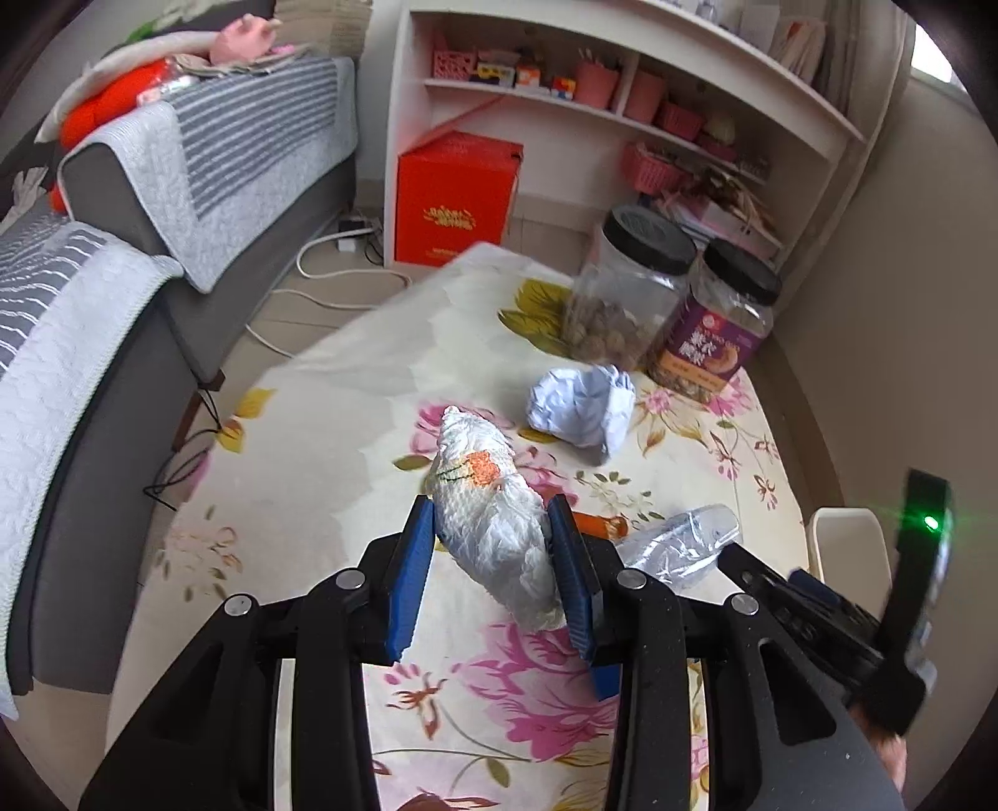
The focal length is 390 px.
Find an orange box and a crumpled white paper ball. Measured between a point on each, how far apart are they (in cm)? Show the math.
Orange box: pixel (456, 200), depth ≈ 75.9 cm
Crumpled white paper ball: pixel (584, 406), depth ≈ 32.4 cm
Offset across the image ≈ 49.2 cm
Depth offset = 75.9 - 32.4 = 43.5 cm
Straight-line distance = √(offset across the image² + depth offset²) = √(49.2² + 43.5²) = 65.7 cm
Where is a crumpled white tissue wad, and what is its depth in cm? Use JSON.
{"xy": [493, 506], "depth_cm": 11.0}
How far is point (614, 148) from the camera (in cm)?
91.8
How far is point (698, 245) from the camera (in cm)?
75.0
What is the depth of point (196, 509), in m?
0.24
